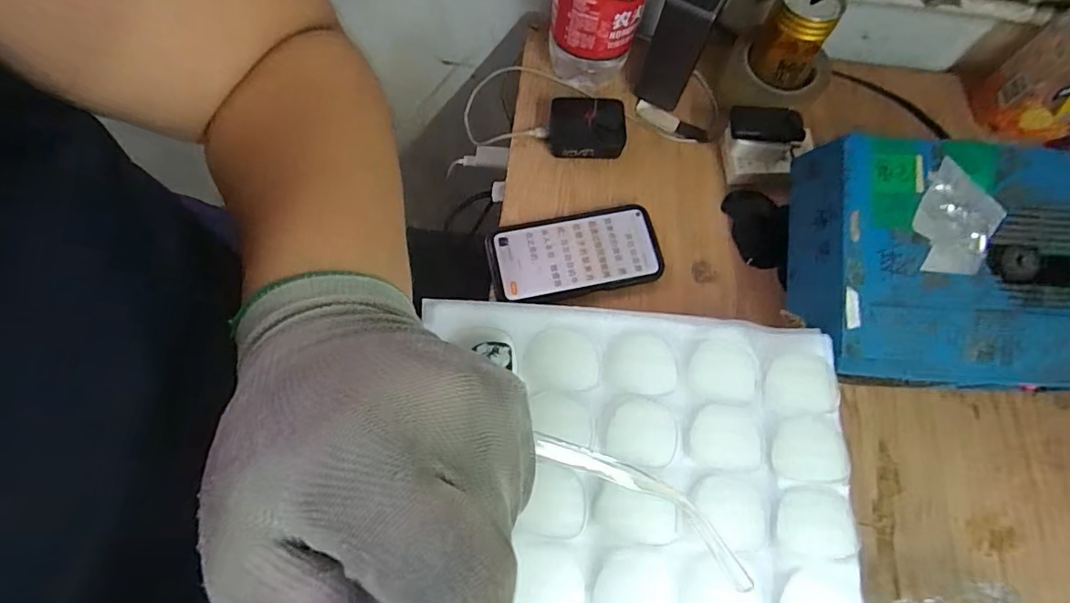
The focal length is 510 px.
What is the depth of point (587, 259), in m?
0.492
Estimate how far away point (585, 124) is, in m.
0.523
